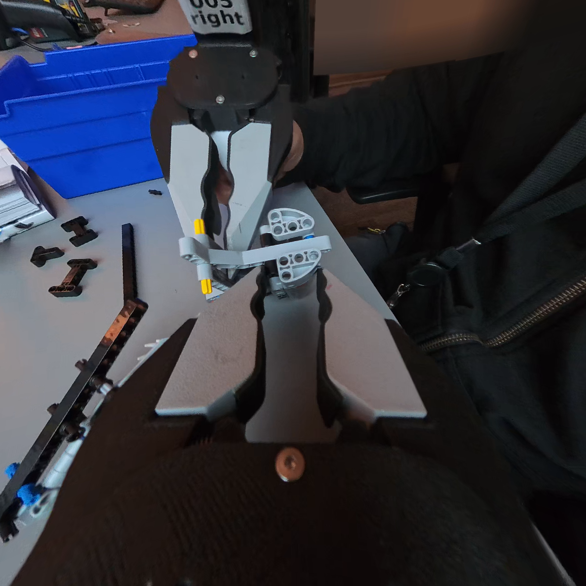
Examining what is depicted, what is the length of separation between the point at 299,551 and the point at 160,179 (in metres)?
0.396

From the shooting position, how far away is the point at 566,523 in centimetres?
14.7

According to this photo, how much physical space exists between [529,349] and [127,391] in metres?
0.243

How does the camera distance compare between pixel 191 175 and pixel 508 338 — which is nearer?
pixel 191 175

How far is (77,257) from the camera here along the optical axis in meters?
0.250

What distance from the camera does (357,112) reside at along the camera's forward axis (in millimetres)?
274

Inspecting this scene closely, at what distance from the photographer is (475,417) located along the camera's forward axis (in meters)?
0.062

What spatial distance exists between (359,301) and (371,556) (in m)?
0.076

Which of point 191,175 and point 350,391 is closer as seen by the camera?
point 350,391

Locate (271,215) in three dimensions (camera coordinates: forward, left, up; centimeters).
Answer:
(13.5, 1.2, 4.3)

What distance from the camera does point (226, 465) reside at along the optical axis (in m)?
0.050

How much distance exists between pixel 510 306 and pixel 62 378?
33.7 centimetres

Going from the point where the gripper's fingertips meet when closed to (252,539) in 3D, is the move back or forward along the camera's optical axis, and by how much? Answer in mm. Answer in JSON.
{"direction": "back", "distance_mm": 112}

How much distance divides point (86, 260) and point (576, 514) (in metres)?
0.415

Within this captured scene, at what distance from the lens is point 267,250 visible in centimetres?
13.5

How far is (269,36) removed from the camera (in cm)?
81.6

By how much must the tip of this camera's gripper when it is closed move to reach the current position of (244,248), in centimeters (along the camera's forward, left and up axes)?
(-0.1, 3.0, 1.2)

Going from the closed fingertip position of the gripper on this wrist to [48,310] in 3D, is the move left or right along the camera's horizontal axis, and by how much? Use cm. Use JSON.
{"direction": "left", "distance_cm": 21.2}

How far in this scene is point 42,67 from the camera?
0.343 m

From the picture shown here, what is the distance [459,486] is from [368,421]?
0.068 ft

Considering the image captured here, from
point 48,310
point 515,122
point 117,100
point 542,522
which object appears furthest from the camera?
point 117,100

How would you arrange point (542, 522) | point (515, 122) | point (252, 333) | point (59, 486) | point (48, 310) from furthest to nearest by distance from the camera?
point (48, 310) → point (515, 122) → point (542, 522) → point (59, 486) → point (252, 333)

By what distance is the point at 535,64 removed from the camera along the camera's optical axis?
7.09 inches

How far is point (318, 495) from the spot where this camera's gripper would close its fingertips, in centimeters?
11.9

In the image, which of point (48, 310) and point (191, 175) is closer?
point (191, 175)

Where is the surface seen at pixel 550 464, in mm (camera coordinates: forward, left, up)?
(157, -164, -110)

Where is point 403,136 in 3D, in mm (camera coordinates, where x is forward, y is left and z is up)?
(291, -131, 185)
